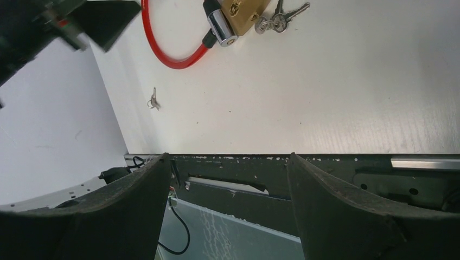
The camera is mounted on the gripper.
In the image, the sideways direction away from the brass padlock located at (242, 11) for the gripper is left.
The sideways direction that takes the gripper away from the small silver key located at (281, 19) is left.
